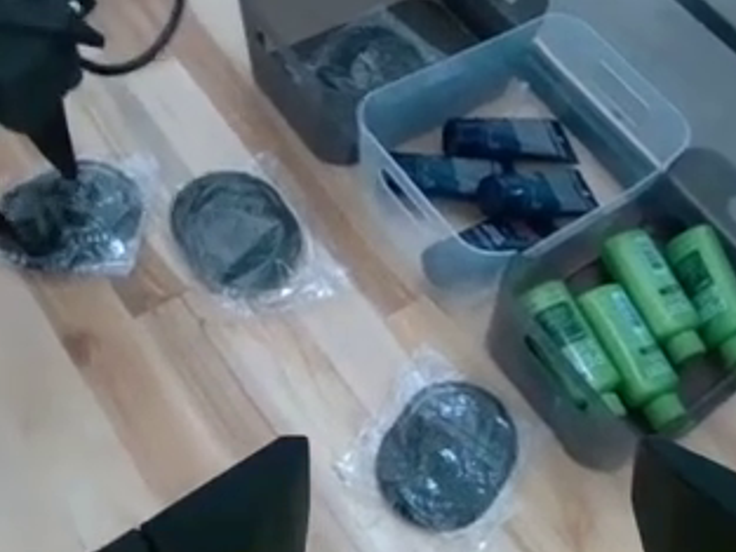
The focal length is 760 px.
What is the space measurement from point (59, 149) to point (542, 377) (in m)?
0.314

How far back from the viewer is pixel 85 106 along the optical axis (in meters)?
0.573

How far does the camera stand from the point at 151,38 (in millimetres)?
616

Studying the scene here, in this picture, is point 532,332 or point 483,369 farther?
point 483,369

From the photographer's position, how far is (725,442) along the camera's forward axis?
48.0 centimetres

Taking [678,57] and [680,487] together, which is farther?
[678,57]

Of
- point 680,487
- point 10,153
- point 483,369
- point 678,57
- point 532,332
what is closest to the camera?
point 680,487

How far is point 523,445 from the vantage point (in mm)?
465

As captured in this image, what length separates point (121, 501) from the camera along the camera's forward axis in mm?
424

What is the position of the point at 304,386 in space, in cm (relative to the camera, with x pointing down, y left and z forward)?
(6.9, 3.9, 47.3)

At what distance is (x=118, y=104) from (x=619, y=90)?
36.5cm

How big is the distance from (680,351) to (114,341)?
0.362m

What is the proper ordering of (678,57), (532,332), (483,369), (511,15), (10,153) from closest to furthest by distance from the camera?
(532,332), (483,369), (10,153), (511,15), (678,57)

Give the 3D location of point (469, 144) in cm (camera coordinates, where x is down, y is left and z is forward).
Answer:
(-9.4, -7.4, 55.7)

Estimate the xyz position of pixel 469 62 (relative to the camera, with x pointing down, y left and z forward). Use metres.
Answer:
(-0.148, -0.071, 0.540)

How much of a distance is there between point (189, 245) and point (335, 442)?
6.55 inches

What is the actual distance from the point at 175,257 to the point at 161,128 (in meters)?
0.113

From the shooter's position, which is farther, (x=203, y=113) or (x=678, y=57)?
(x=678, y=57)

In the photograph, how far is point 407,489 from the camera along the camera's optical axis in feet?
1.445

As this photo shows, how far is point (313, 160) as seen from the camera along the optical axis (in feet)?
1.863

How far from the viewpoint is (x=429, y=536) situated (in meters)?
0.429

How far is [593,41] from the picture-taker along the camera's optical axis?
0.548 m

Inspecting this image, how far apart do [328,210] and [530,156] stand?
0.157 m
